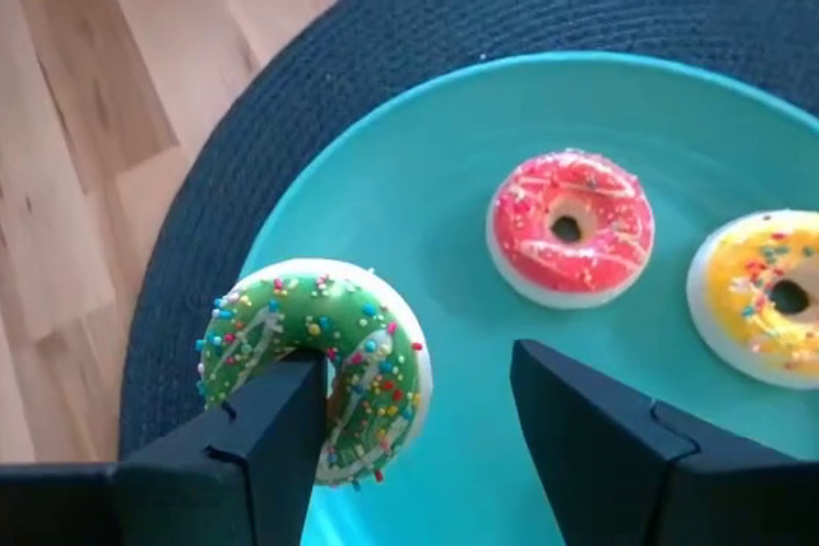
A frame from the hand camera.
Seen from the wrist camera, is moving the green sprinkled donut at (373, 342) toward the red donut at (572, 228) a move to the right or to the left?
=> right
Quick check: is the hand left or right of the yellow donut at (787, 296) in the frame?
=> left
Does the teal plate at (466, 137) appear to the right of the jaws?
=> Yes.
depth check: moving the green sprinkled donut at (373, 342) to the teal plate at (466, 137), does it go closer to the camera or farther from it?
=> farther
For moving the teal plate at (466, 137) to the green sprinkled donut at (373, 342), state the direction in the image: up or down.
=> down
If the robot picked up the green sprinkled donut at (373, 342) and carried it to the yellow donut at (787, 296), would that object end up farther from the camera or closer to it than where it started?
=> farther
